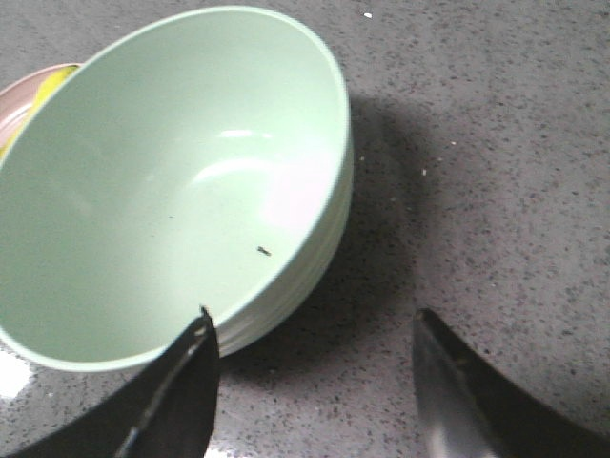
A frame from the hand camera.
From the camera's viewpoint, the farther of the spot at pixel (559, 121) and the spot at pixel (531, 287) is the spot at pixel (559, 121).
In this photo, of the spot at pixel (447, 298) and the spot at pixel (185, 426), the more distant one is the spot at pixel (447, 298).
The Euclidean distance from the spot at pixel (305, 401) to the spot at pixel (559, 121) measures twenty-one centimetres.
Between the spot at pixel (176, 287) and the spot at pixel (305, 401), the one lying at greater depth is the spot at pixel (176, 287).
